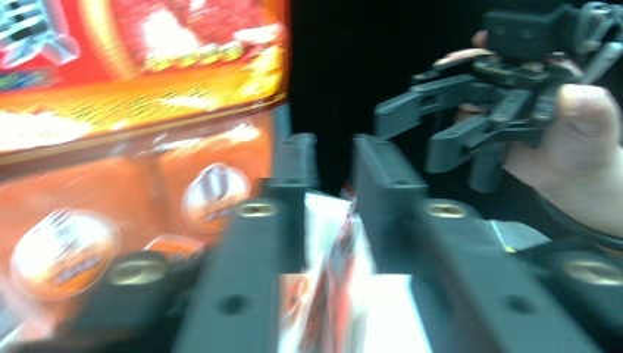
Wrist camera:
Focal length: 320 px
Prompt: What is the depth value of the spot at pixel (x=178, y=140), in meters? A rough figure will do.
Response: 0.16

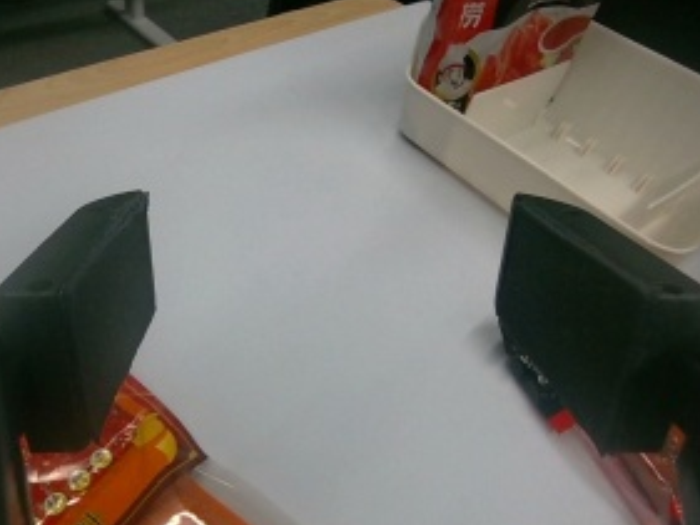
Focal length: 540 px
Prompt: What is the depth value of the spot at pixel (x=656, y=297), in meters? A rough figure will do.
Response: 0.08

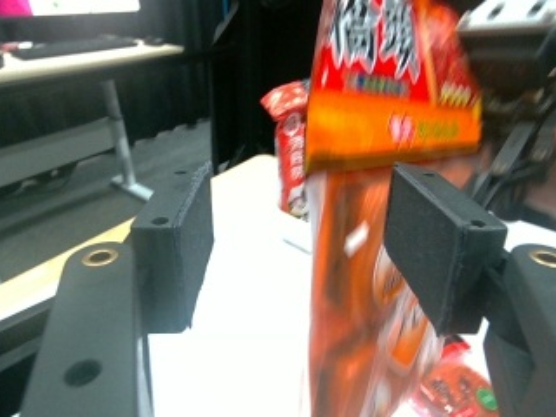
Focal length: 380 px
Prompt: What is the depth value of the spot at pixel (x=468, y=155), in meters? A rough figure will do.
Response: 0.20

